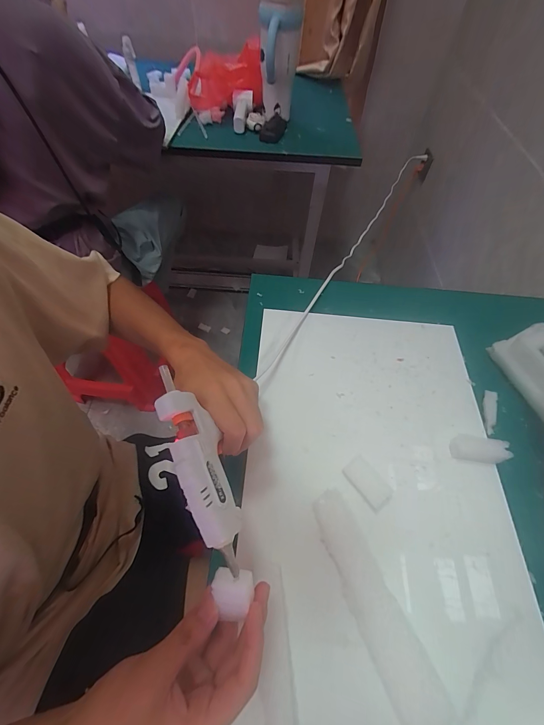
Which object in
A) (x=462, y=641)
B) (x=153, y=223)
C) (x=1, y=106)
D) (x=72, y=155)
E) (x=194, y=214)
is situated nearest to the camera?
(x=462, y=641)

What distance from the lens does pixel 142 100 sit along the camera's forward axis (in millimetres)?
659

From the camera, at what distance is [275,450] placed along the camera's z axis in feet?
1.195

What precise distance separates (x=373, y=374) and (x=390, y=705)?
0.326 m

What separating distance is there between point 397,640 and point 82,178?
0.853m

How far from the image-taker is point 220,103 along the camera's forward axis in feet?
2.842

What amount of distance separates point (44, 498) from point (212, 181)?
1.421 meters

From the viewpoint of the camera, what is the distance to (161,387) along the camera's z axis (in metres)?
1.155

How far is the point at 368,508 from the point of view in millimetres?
331

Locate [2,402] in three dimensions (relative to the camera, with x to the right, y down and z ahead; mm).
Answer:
(-212, 32, 243)

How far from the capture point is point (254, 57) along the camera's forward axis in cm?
82.3

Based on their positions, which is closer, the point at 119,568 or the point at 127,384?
the point at 119,568

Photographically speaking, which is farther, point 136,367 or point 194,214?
point 194,214

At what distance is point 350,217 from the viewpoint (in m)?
1.583

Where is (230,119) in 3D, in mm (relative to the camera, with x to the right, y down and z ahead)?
(-116, -676, 859)

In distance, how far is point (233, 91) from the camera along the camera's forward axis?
84.4 cm

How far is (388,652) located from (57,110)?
0.863m

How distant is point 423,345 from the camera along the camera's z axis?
1.514ft

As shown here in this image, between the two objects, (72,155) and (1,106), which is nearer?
(1,106)

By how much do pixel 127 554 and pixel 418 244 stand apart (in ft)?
5.509

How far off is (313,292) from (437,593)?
1.352 feet

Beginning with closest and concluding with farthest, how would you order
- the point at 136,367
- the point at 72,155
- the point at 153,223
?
1. the point at 72,155
2. the point at 153,223
3. the point at 136,367

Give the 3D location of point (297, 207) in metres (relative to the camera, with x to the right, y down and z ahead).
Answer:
(0.112, -0.685, 1.357)
